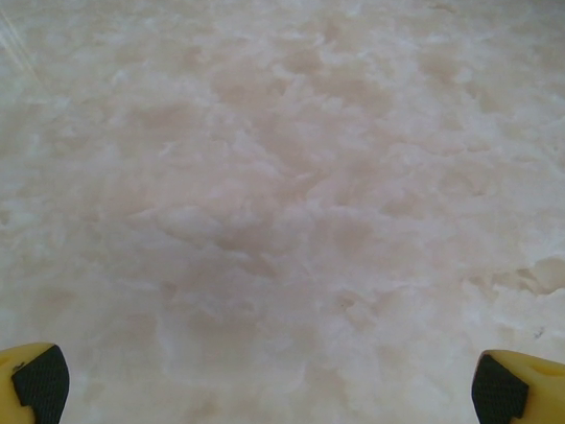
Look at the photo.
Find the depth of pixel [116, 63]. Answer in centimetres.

Pixel [116, 63] sits about 39.8 cm away.

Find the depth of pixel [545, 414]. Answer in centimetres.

Pixel [545, 414] sits about 7.3 cm away.

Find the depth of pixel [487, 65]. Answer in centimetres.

Pixel [487, 65] sits about 40.8 cm away.

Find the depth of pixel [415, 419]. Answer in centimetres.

Pixel [415, 419] sits about 24.7 cm away.

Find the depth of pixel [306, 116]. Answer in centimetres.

Pixel [306, 116] sits about 36.8 cm away.

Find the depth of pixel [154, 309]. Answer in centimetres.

Pixel [154, 309] sits about 27.5 cm away.

